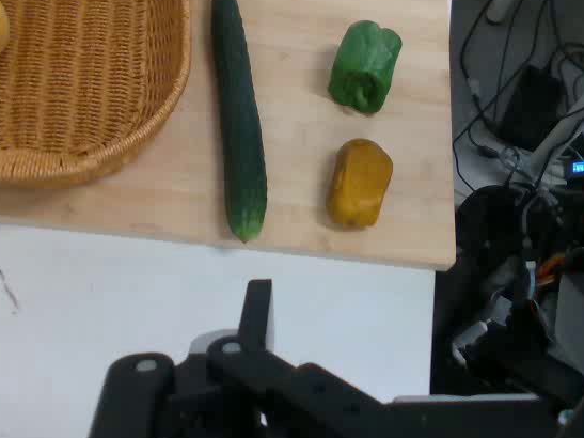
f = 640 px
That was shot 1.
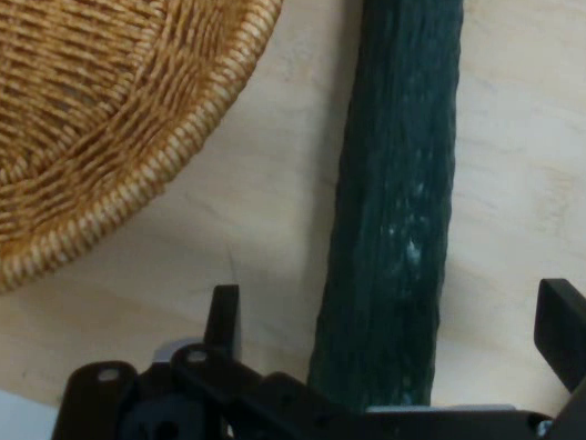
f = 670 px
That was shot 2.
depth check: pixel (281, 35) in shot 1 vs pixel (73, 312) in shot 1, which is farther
pixel (281, 35) in shot 1
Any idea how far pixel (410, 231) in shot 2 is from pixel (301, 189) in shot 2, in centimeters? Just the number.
5.2
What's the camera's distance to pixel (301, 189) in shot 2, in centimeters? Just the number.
25.3
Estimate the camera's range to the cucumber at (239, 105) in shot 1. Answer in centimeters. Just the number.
63.8
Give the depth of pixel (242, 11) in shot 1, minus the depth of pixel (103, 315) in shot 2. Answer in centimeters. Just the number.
48.7
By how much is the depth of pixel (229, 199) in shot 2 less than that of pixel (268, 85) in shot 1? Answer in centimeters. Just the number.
44.3
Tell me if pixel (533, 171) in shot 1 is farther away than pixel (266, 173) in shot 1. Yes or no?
yes
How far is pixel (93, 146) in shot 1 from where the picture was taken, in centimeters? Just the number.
62.7
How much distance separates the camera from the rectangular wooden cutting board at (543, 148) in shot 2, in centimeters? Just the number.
26.0
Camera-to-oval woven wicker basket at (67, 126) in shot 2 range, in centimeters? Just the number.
24.2
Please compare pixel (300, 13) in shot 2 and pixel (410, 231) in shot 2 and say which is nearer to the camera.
pixel (410, 231) in shot 2
